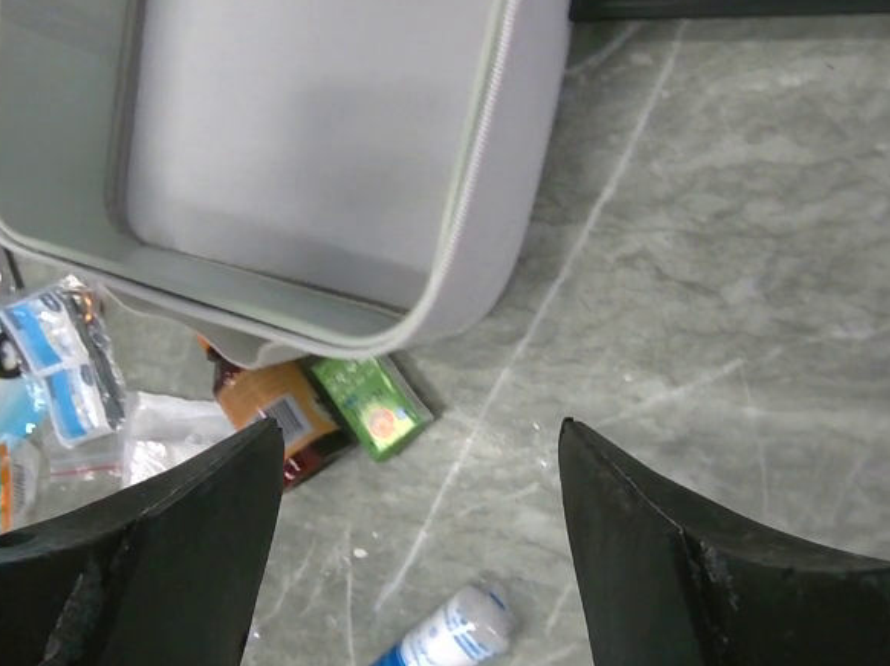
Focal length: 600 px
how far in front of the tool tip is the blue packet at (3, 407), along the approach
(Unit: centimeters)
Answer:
15.6 centimeters
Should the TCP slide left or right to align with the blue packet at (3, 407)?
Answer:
left
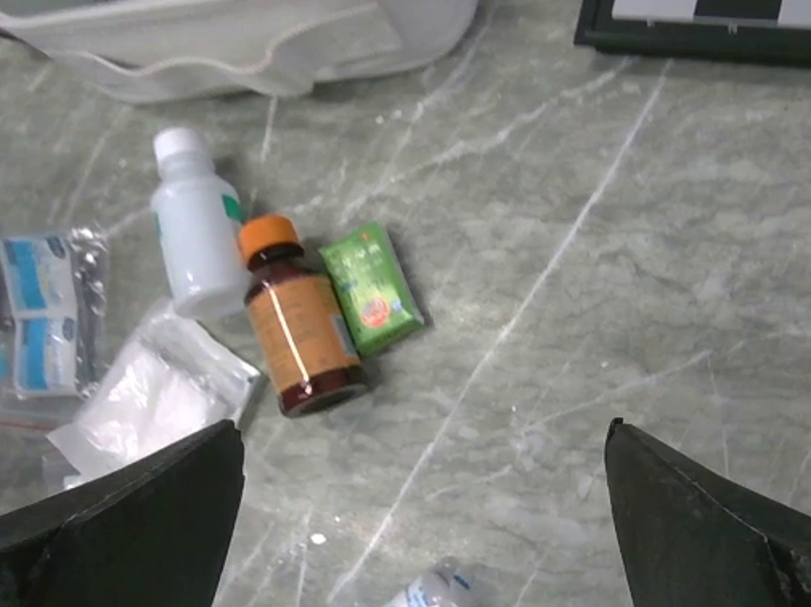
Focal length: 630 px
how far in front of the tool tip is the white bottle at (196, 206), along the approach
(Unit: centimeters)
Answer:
18.5 centimeters
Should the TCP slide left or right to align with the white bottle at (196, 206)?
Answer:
left
